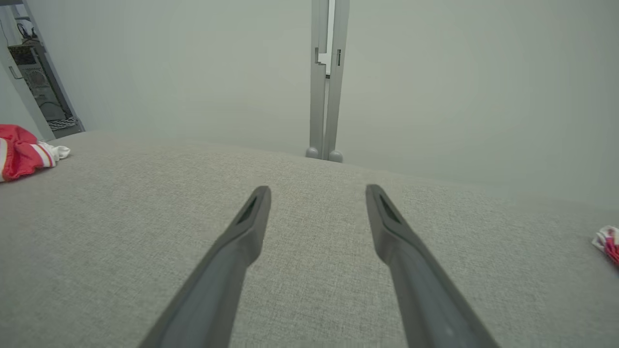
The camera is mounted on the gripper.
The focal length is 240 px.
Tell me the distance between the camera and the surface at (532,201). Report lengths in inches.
12.2 in
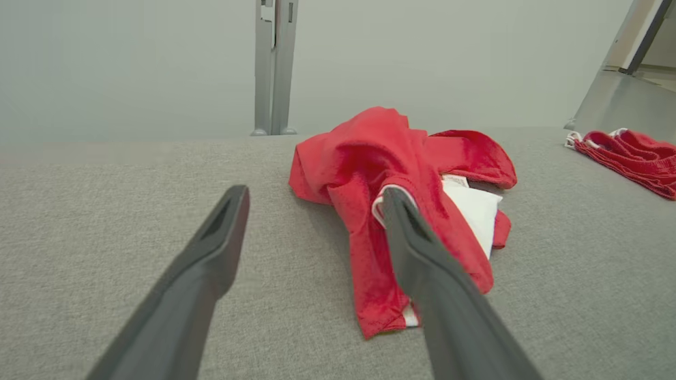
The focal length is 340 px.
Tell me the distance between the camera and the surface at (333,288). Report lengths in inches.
9.2 in
